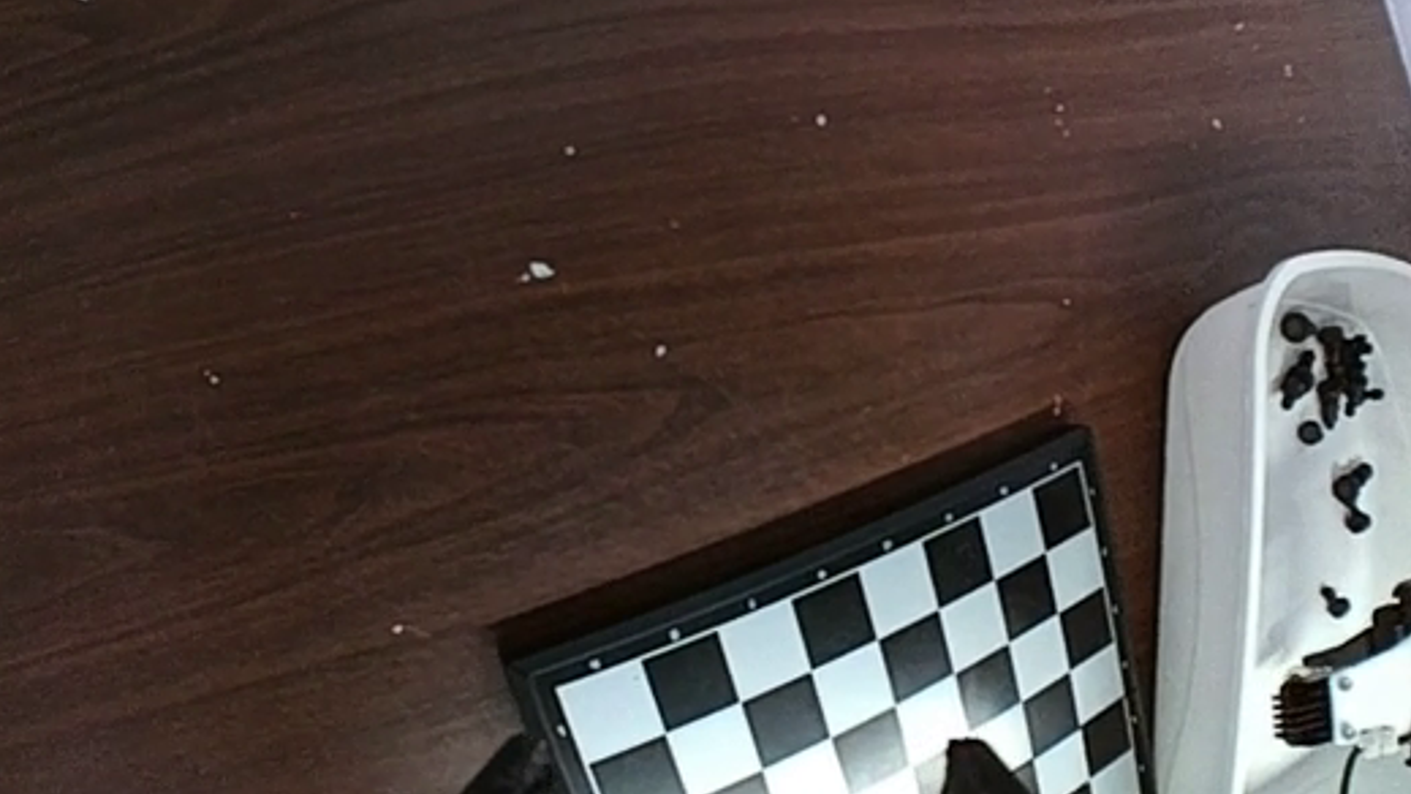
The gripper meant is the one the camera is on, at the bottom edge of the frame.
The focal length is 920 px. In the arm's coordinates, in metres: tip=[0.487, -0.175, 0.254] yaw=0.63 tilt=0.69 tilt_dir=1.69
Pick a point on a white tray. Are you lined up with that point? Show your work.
White tray: pixel (1254, 534)
Where the gripper would land if it went straight down: (490, 557)
Offset right in the image: about 0.317 m
Offset up in the image: about -0.001 m
Image right, in the arm's axes = (cos(yaw), sin(yaw)) = (cos(0.63), sin(0.63)) = (0.808, 0.589)
Image up, in the arm's axes = (-sin(yaw), cos(yaw)) = (-0.589, 0.808)
Move = offset right * image right + offset up * image up = 0.317 * (0.808, 0.589) + (-0.001) * (-0.589, 0.808) = (0.257, 0.186) m
New position = tip + move = (0.487, -0.175) + (0.257, 0.186) = (0.744, 0.011) m
Distance to move = sqrt(0.257^2 + 0.186^2) = 0.317 m
Lined up (within 0.02 m)? 0.317 >= 0.02, so no
